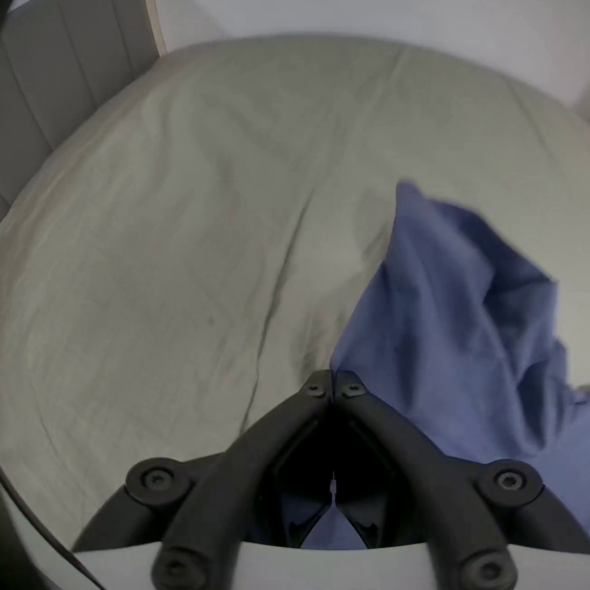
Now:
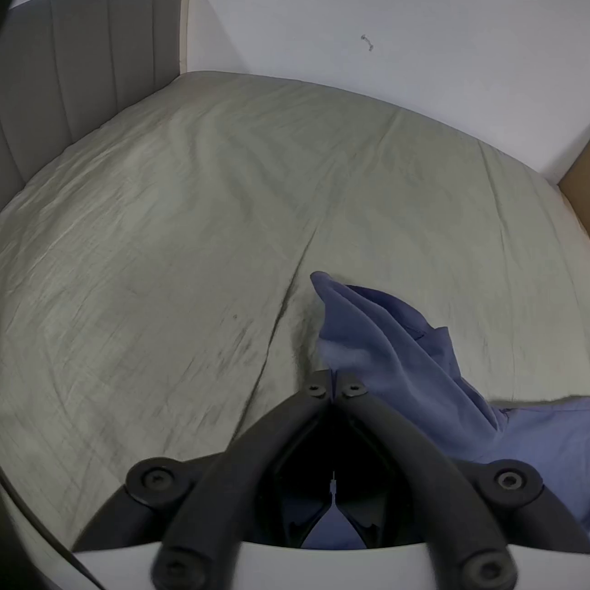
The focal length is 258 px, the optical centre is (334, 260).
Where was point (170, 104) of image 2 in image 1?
[146, 85]
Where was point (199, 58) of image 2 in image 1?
[175, 36]
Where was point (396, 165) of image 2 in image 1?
[412, 97]
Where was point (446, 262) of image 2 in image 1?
[497, 207]
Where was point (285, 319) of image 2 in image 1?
[281, 316]
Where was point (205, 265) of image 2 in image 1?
[173, 254]
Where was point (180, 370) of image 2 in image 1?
[151, 400]
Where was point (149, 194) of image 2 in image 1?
[116, 182]
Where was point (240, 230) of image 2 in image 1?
[216, 200]
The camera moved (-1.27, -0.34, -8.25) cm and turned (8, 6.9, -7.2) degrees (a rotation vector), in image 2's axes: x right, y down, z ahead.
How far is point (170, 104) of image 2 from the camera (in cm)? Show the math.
Match in image 1: (146, 85)
Lens distortion: too large to triangulate
Depth by eye ≈ 44.9 cm
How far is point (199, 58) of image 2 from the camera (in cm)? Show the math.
Match in image 1: (175, 36)
Lens distortion: too large to triangulate
Depth by eye ≈ 61.8 cm
